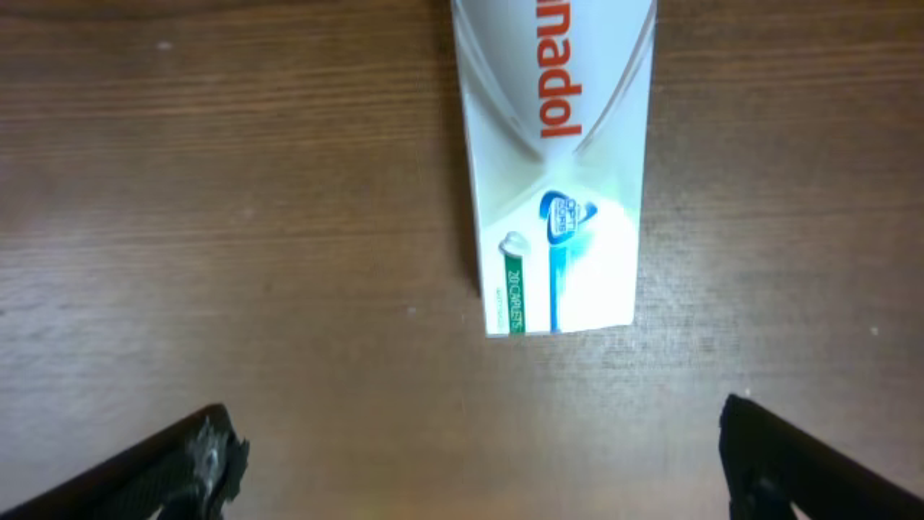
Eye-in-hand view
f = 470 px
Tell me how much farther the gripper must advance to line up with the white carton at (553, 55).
0.063 m
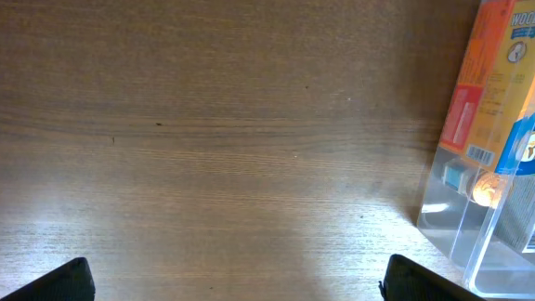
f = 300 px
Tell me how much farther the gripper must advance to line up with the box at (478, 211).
0.166 m
